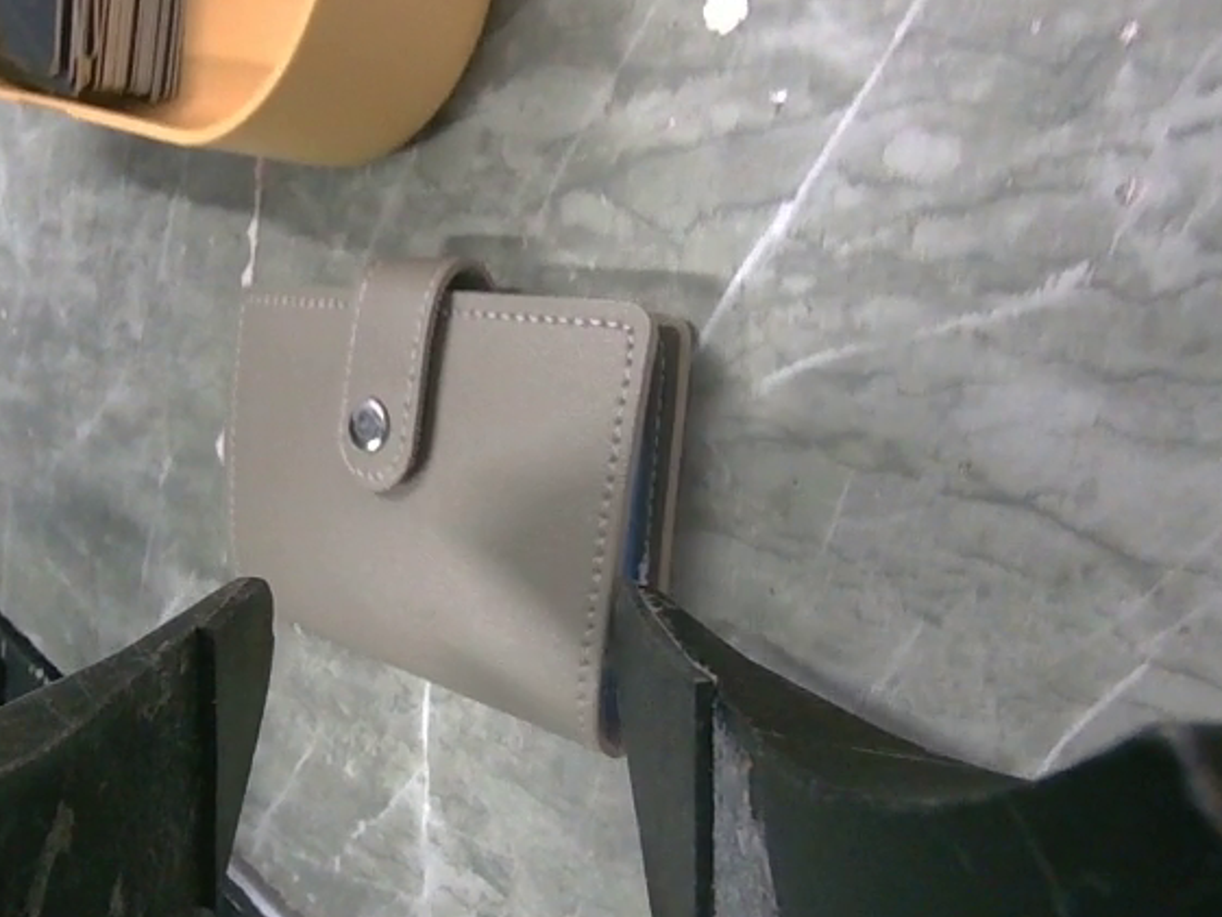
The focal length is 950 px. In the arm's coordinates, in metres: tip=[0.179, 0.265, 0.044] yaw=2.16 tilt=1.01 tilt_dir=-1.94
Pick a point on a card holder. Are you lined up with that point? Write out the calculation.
Card holder: pixel (451, 447)
Going straight down, the gripper lands at: (522, 587)
Error right in the picture ≈ -0.015 m
Error up in the picture ≈ 0.024 m
Picture right, in the arm's axes = (cos(yaw), sin(yaw)) = (cos(2.16), sin(2.16)) = (-0.556, 0.831)
Picture up, in the arm's axes = (-sin(yaw), cos(yaw)) = (-0.831, -0.556)
Move = error right * picture right + error up * picture up = -0.015 * (-0.556, 0.831) + 0.024 * (-0.831, -0.556) = (-0.012, -0.026) m
Target = tip + move = (0.179, 0.265) + (-0.012, -0.026) = (0.167, 0.239) m
Length of the move = sqrt((-0.012)^2 + (-0.026)^2) = 0.029 m
Lined up (within 0.02 m)? 0.029 >= 0.02, so no
